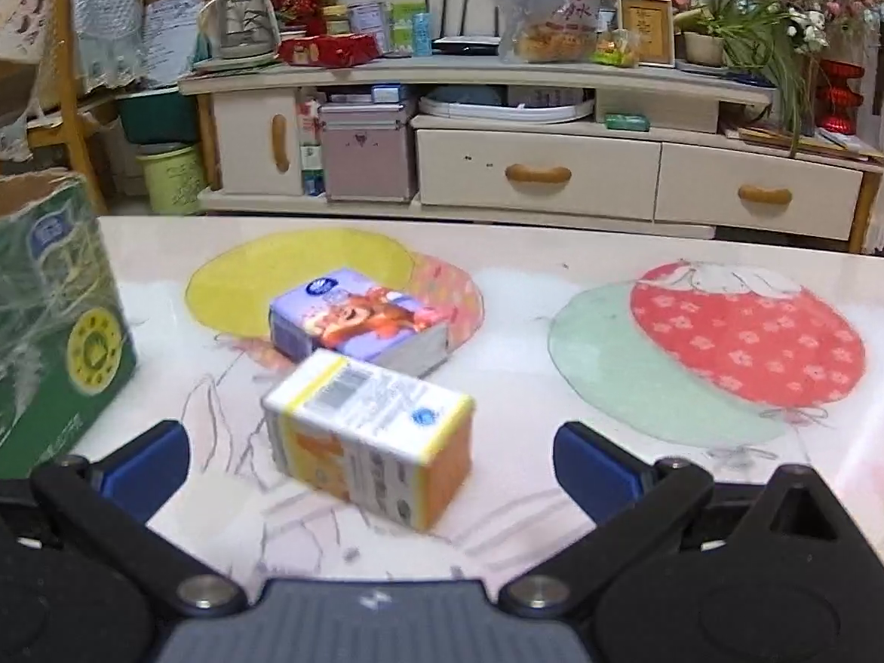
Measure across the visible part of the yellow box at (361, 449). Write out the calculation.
True span ≈ 4.8 cm
Edges: (345, 500), (388, 370)
Apparent span = √((388 − 345)² + (500 − 370)²) = 137 px
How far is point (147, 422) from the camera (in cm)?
23.2
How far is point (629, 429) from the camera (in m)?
0.206
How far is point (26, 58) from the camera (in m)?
1.189
